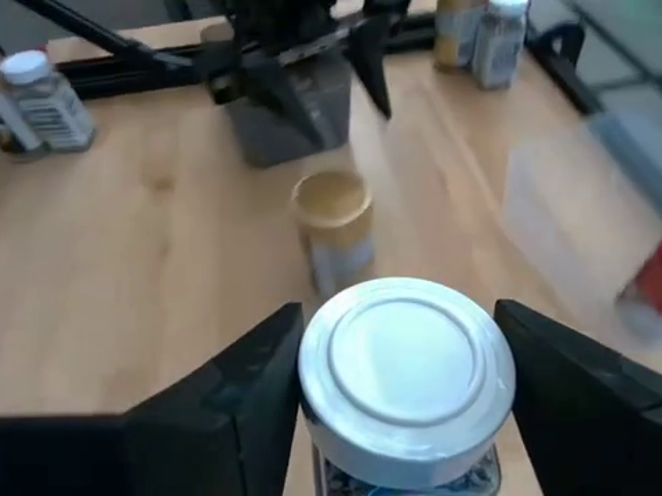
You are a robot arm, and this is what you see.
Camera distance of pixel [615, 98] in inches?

70.5

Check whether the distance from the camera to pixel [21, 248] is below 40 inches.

Yes.

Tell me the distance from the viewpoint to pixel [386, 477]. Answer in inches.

3.2

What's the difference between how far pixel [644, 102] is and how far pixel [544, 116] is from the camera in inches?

48.7

